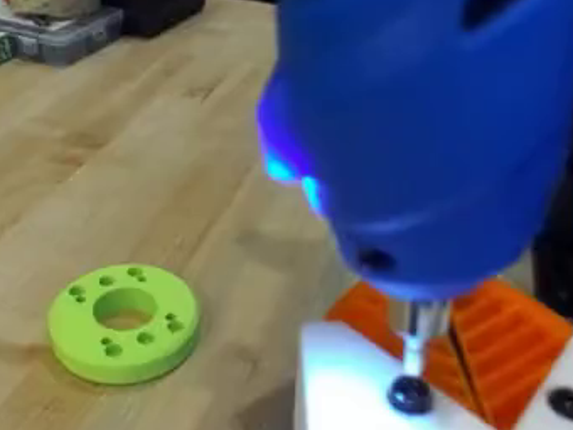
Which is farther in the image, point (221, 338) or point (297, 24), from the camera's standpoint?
point (221, 338)

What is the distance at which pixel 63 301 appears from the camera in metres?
0.37

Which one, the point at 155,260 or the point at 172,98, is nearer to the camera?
the point at 155,260

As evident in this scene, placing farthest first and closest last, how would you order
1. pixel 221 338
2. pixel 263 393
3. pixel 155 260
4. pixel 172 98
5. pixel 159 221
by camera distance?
pixel 172 98 → pixel 159 221 → pixel 155 260 → pixel 221 338 → pixel 263 393

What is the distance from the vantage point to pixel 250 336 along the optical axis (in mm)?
383

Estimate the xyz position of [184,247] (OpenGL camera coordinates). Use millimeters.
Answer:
(-76, -24, -452)

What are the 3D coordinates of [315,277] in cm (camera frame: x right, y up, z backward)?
(2.1, -4.5, -43.6)

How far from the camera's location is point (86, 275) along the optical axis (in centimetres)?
38.7

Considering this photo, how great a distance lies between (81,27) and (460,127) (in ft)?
2.36

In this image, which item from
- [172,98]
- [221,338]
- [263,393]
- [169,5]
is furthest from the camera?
[169,5]

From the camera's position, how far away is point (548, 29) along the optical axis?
7.3cm

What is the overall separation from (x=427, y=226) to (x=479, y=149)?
0.01m

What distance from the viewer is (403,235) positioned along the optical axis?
0.286ft

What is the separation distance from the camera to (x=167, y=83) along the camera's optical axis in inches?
27.25

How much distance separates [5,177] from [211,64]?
1.039 feet

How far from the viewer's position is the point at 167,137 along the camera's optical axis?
58.8 centimetres

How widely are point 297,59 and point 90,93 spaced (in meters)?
0.62

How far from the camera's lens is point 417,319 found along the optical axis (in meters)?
0.13

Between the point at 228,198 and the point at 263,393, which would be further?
the point at 228,198

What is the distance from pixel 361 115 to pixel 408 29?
1.2 cm

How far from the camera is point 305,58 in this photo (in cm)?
7.9

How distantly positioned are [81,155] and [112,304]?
21.0 centimetres

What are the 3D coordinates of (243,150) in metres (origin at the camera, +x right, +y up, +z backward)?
(-0.041, 0.060, -0.579)
